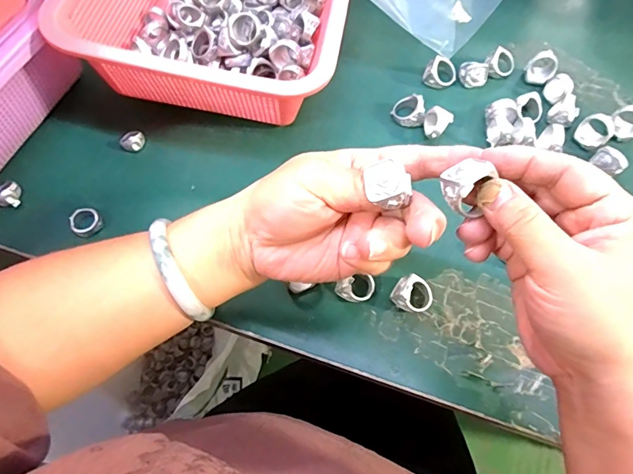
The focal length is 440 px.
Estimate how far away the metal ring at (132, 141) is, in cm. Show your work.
Endpoints: (119, 141), (145, 141)
True span: about 2.3 cm
Apparent span = 145 - 119 = 26 px
Depth = focal length * true span / apparent span = 440 * 2.3 / 26 = 38.9 cm
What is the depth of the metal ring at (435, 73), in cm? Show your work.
Endpoints: (422, 75), (456, 75)
True span: about 3.2 cm
Apparent span = 456 - 422 = 34 px
Depth = focal length * true span / apparent span = 440 * 3.2 / 34 = 41.4 cm
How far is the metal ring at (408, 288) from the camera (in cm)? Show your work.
Endpoints: (389, 296), (432, 296)
True span: about 3.1 cm
Apparent span = 432 - 389 = 43 px
Depth = focal length * true span / apparent span = 440 * 3.1 / 43 = 31.7 cm
